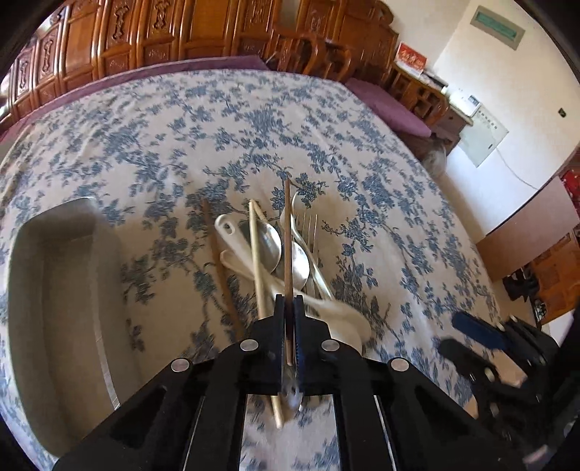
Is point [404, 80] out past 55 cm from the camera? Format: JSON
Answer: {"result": true}
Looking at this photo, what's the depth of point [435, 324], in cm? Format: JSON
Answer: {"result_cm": 21.8}
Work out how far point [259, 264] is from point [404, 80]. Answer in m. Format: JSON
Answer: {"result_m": 1.508}
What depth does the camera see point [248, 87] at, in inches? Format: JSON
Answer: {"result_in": 15.1}
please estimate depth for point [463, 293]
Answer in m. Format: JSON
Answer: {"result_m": 0.257}
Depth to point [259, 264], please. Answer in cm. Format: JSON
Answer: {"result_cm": 18.0}
